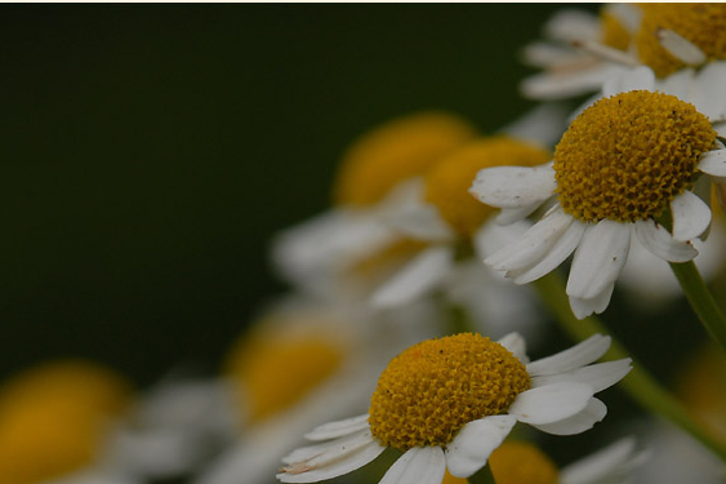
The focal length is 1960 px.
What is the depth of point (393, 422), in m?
0.106
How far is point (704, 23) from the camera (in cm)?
11.7
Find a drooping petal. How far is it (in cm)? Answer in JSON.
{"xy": [410, 480], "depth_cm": 10.2}
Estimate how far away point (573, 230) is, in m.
0.106
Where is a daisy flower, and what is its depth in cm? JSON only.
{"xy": [455, 411], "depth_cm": 10.5}
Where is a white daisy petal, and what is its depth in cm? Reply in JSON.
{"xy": [513, 185], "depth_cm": 11.0}
